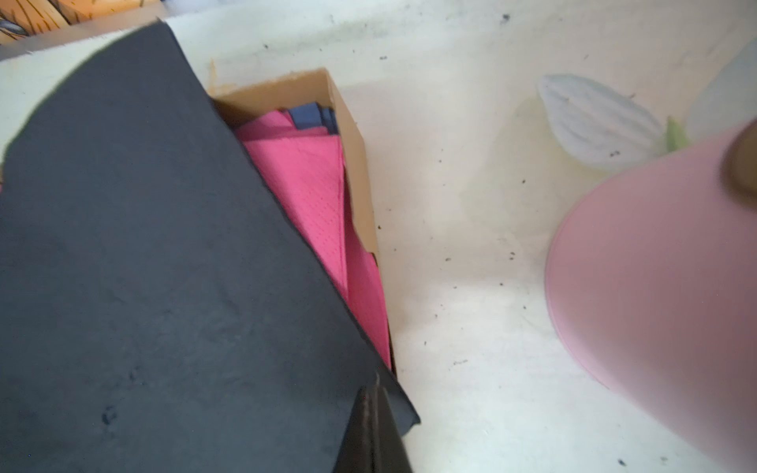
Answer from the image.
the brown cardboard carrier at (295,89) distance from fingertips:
11.1 cm.
